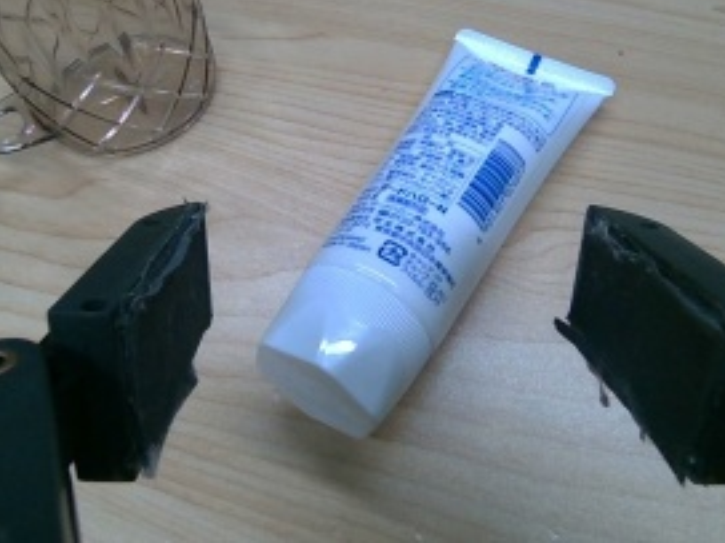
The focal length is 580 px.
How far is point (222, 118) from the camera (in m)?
0.22
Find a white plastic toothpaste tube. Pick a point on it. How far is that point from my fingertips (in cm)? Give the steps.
Where the fingertips would meet: at (391, 257), depth ≈ 11.2 cm
White plastic toothpaste tube: at (355, 334), depth ≈ 13.1 cm
Forward = object depth - fingertip depth = 13.1 - 11.2 = 1.9 cm
Right of the fingertips ≈ -0.7 cm
Down from the fingertips ≈ 1.8 cm
Straight-line distance = √(forward² + right² + down²) = √(1.9² + (-0.7)² + 1.8²) = 2.7 cm
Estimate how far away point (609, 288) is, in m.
0.09
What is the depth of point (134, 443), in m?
0.07
